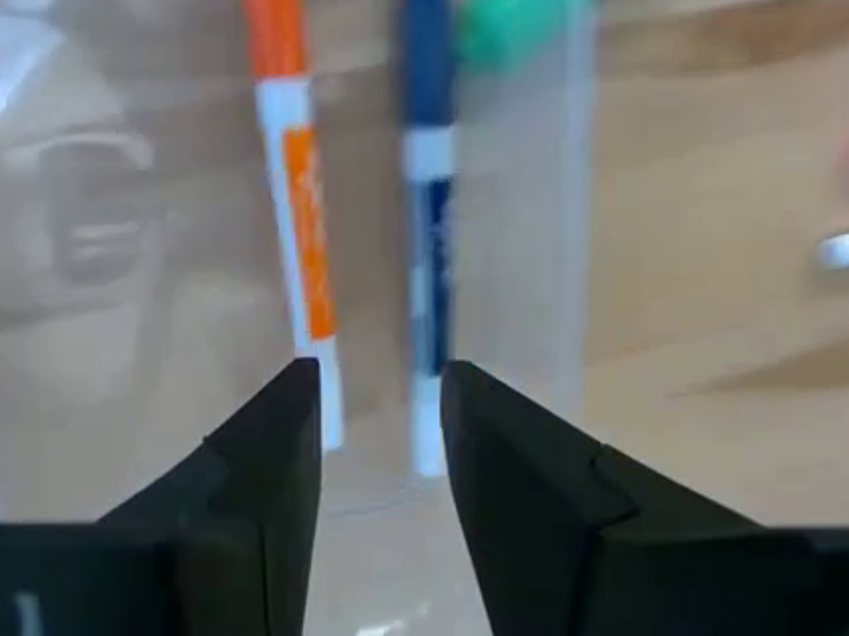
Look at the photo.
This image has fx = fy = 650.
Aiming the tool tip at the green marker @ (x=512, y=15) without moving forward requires 3.0 centimetres to the right and 6.2 centimetres up.
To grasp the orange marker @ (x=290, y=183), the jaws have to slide left.
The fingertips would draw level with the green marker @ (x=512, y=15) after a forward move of 5.8 centimetres.
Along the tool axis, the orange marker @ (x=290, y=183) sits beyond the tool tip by 5.2 centimetres.
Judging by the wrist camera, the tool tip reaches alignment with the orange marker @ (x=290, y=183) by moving up.
